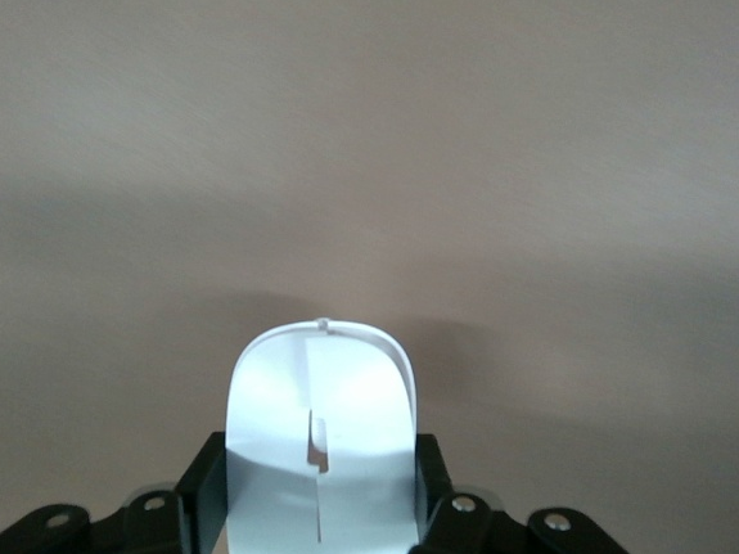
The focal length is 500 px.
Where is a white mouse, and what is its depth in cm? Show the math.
Pixel: (321, 391)
Opposite edges: (228, 456), (414, 454)
Size in the image = sqrt((414 - 228)^2 + (456 - 454)^2) = 186 px
Actual size ≈ 5.2 cm
Depth = focal length * actual size / size in the image = 500 * 5.2 / 186 = 14.0 cm
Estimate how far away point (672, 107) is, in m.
0.181
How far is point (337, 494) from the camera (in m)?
0.137
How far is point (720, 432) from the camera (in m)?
0.196
